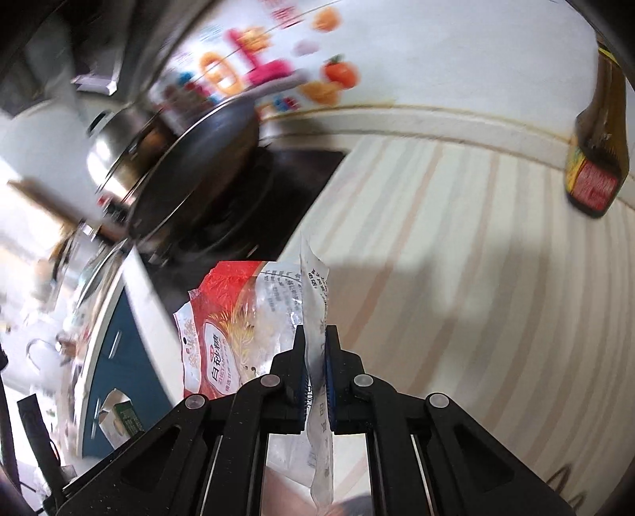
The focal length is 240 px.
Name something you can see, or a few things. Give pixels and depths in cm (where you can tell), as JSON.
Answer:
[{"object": "dark sauce bottle", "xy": [595, 159]}, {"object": "striped counter", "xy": [476, 298], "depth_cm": 18.7}]

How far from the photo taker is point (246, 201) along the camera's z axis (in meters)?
0.325

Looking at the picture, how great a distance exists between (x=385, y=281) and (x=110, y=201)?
932mm

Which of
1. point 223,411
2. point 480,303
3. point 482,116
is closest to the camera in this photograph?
point 223,411

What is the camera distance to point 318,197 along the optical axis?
33.9 centimetres

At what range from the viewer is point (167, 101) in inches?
22.37

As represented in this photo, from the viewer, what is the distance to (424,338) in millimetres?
195

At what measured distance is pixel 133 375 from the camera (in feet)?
2.702

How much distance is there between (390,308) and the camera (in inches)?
8.75

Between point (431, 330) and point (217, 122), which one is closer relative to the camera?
point (431, 330)

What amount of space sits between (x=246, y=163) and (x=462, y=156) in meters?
0.286

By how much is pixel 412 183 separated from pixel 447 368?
0.706 feet

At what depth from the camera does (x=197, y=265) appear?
1.370ft

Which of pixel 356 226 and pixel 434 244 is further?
pixel 356 226

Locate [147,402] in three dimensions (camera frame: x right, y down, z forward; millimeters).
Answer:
(-834, 657, 895)

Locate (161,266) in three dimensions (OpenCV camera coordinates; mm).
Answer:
(-365, -12, 512)

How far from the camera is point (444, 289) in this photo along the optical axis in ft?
0.677

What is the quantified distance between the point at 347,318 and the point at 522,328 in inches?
6.72
